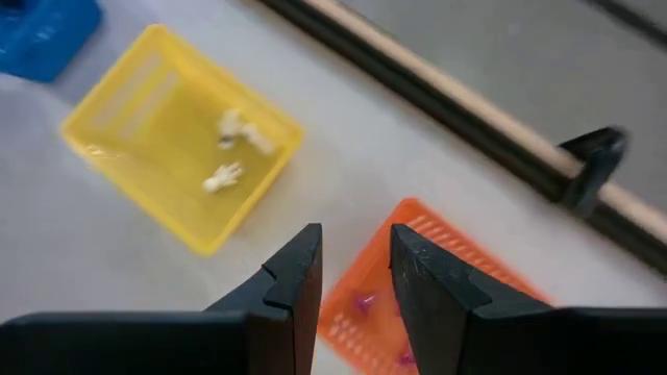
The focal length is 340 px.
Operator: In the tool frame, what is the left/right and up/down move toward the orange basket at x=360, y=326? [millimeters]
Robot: Go 12mm right and 143mm down.
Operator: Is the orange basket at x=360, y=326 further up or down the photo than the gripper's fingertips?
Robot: The orange basket at x=360, y=326 is further down in the photo.
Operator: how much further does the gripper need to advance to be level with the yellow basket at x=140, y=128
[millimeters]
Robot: Roughly 198mm ahead of the tips.
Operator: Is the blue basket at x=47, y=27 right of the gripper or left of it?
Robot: Should be left.
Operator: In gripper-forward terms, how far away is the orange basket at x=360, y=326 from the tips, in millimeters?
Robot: About 116mm, forward only.
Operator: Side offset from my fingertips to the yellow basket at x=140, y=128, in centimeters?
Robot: Roughly 17.9cm left.
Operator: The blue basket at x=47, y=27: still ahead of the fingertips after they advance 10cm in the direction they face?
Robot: Yes
